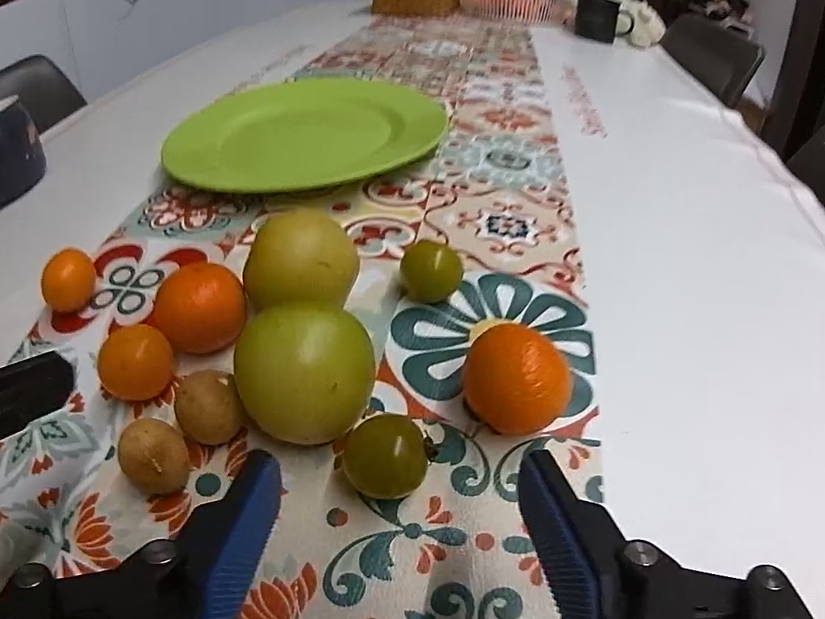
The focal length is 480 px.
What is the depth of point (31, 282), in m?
0.24
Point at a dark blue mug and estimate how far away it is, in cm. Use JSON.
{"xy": [11, 171], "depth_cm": 30.4}
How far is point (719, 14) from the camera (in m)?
1.33
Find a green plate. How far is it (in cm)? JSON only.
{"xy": [312, 133], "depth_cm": 35.2}
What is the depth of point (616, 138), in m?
0.38
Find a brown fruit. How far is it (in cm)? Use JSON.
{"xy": [153, 454], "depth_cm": 14.1}
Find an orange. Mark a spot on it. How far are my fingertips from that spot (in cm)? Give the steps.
Where the fingertips would meet: pixel (403, 461), depth ≈ 12.9 cm
Orange: pixel (515, 378), depth ≈ 15.4 cm
Ahead = object depth − fingertip depth = 15.4 − 12.9 = 2.5 cm
Right of the fingertips ≈ 3.7 cm
Down from the fingertips ≈ -2.1 cm
Total distance = √(ahead² + right² + down²) = √(2.5² + 3.7² + (-2.1)²) = 4.9 cm
